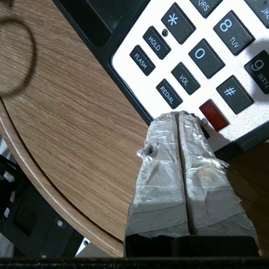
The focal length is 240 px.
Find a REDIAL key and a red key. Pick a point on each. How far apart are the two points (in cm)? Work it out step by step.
REDIAL key: pixel (168, 94), depth ≈ 12.1 cm
Red key: pixel (213, 114), depth ≈ 11.4 cm
Difference across the image ≈ 2.3 cm
Depth difference = 12.1 - 11.4 = 0.7 cm
Straight-line distance = sqrt(difference across the image^2 + depth difference^2) = sqrt(2.3^2 + 0.7^2) = 2.4 cm
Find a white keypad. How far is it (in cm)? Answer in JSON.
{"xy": [232, 63], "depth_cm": 9.9}
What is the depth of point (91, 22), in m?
0.133
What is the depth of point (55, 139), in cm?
22.4
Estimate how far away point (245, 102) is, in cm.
10.4
